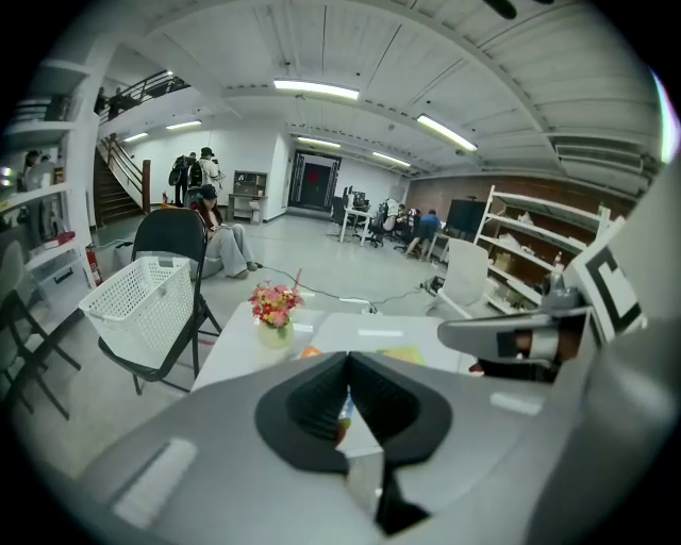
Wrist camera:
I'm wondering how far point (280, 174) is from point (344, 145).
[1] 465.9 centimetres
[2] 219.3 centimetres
[2] 219.3 centimetres
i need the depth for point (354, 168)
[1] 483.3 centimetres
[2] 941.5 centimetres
[1] 483.3 centimetres
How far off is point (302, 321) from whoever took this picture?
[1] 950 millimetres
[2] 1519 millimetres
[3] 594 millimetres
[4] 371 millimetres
[3] 594 millimetres
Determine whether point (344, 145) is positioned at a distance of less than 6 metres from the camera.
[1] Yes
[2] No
[1] Yes
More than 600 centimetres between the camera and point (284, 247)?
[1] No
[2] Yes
[1] No
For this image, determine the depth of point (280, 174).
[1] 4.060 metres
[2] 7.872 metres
[1] 4.060 metres
